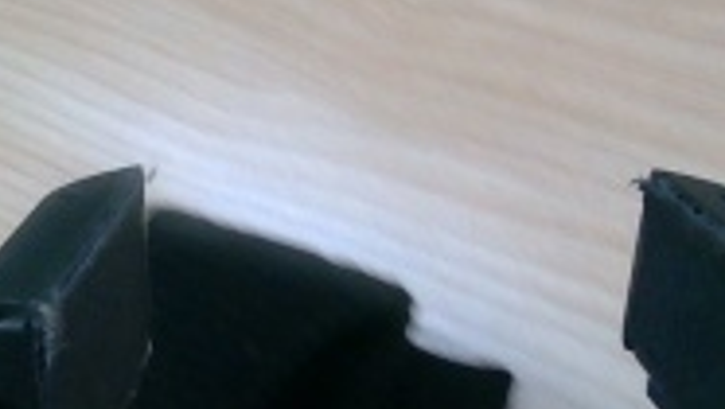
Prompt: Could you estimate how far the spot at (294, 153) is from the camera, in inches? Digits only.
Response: 8.8

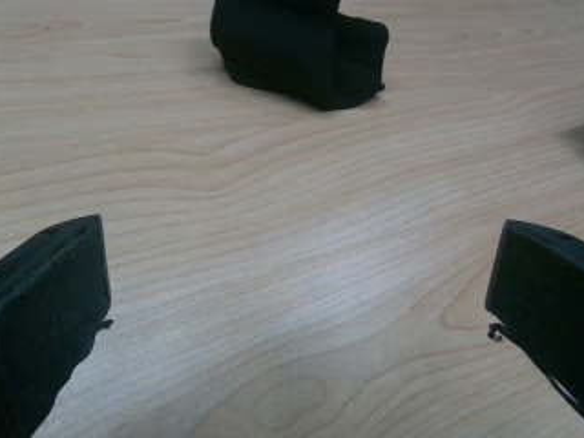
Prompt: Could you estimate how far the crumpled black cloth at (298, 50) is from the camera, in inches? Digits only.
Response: 8.8

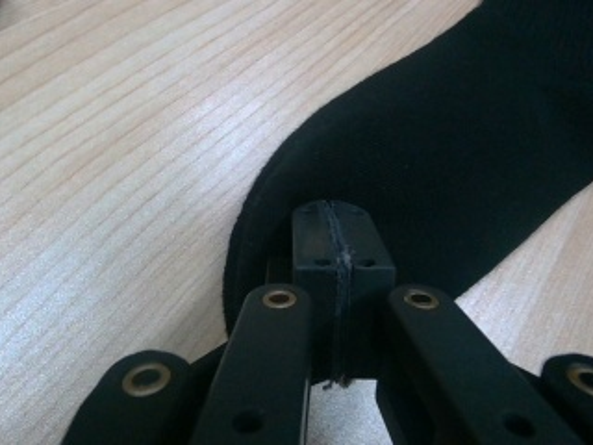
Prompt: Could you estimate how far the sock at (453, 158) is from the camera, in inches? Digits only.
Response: 5.3

